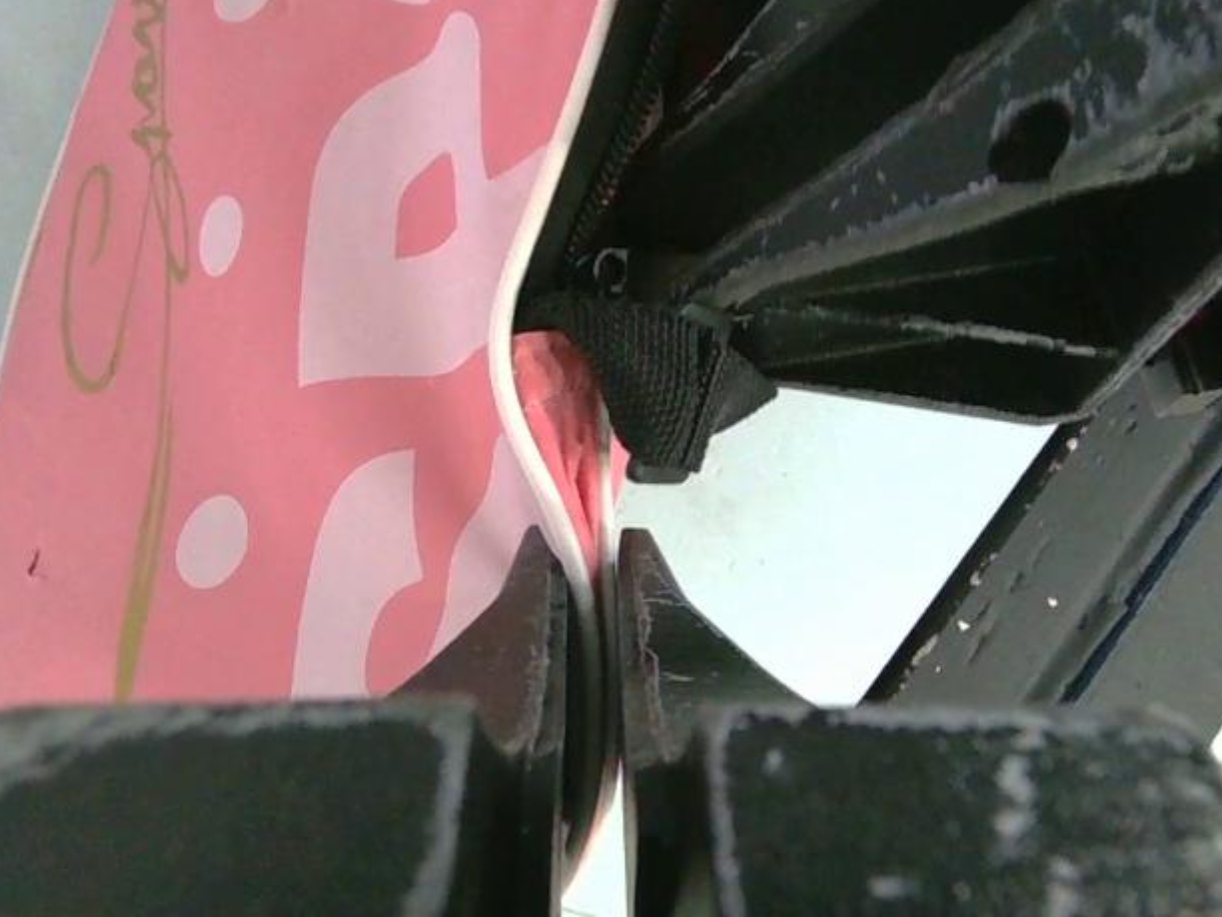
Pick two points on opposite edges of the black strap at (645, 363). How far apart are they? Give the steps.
True span ≈ 2.0 cm
Endpoints: (602, 394), (715, 315)
Apparent span = √((715 - 602)² + (394 - 315)²) = 138 px
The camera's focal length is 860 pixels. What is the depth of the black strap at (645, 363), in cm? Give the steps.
Distance from the camera = focal length × true span / apparent span = 860 × 2.0 / 138 = 12.5 cm
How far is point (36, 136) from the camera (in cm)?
26.8
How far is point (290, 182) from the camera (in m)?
0.21
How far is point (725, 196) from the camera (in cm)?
12.8
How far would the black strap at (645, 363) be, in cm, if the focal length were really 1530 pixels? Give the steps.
Distance from the camera = focal length × true span / apparent span = 1530 × 2.0 / 138 = 22.2 cm
